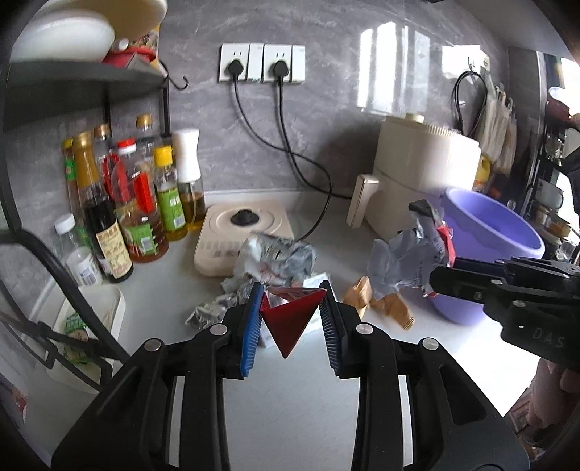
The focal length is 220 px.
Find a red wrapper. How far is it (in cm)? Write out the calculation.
Position in the image: (286, 321)
Opposite edges: (263, 298), (307, 325)
Span in the image = √((307 − 263)² + (325 − 298)²) = 52 px
Actual span ≈ 2.6 cm
Distance = focal length × actual span / span in the image = 220 × 2.6 / 52 = 11.0 cm
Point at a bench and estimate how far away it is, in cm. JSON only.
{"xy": [290, 406], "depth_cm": 17.7}
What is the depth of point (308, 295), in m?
0.10
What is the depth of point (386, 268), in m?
0.14
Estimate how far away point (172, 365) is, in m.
0.06
